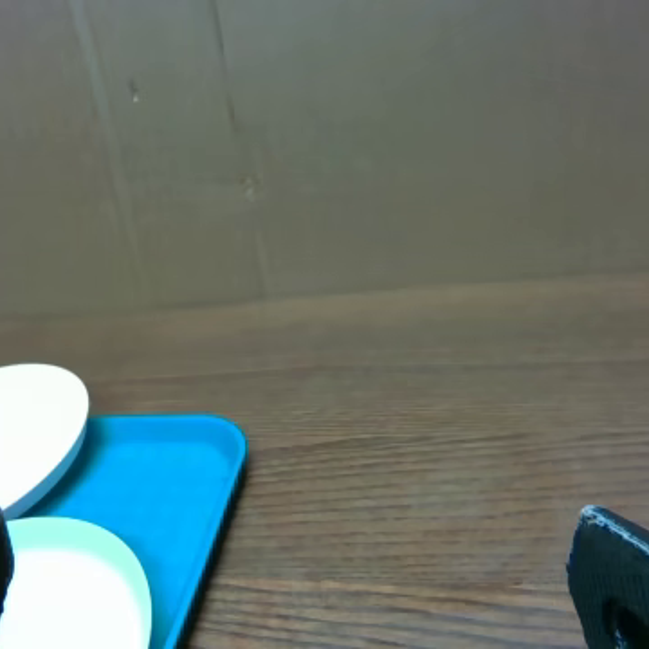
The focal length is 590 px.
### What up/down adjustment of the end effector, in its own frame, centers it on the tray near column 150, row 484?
down by 0.188 m

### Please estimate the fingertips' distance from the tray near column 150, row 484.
0.316 m

